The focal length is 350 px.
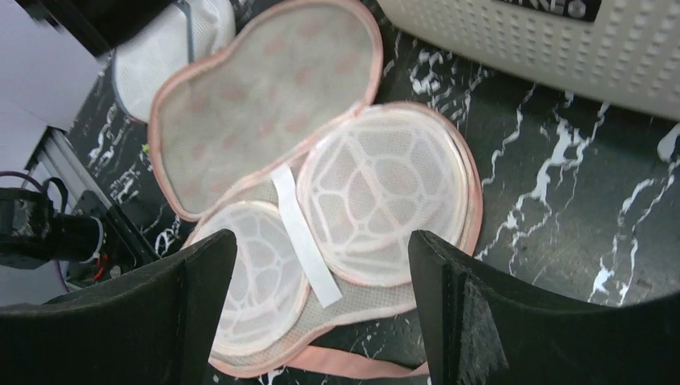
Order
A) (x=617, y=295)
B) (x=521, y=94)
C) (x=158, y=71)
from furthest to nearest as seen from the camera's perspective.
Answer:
1. (x=158, y=71)
2. (x=521, y=94)
3. (x=617, y=295)

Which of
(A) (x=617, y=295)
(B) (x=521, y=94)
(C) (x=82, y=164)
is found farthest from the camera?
(C) (x=82, y=164)

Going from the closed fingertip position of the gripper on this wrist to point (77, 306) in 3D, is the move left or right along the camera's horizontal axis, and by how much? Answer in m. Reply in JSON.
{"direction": "left", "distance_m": 0.041}

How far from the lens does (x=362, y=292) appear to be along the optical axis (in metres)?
0.28

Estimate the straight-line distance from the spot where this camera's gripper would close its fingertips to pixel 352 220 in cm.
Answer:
15.4

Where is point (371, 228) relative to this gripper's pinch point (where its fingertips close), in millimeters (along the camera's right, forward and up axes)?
(35, 146, -10)

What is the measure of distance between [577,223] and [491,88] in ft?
0.41

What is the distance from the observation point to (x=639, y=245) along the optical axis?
8.64 inches

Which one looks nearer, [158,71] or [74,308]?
[74,308]

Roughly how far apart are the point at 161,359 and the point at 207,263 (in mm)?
36

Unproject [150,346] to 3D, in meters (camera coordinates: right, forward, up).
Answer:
(-0.044, 0.079, -0.035)

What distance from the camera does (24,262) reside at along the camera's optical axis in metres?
0.40

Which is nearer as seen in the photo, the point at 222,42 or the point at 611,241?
the point at 611,241

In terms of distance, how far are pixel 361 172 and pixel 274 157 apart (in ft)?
0.39

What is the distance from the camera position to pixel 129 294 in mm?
76

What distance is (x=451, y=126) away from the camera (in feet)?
0.86

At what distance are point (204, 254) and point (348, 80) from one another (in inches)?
11.06

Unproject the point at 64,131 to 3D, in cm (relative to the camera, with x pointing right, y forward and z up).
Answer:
(-50.7, 63.1, 11.9)

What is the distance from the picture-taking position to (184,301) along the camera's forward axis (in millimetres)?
97

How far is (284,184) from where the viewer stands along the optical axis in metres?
0.34

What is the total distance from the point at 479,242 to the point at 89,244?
479 millimetres

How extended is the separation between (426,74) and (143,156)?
0.41 meters

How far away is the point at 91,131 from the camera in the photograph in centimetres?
58.2

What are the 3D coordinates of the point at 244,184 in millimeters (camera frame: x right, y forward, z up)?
(-100, 361, 12)

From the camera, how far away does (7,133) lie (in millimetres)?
610

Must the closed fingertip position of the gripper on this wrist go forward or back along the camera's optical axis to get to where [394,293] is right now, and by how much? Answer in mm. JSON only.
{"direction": "forward", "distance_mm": 124}

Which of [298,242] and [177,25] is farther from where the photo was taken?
[177,25]
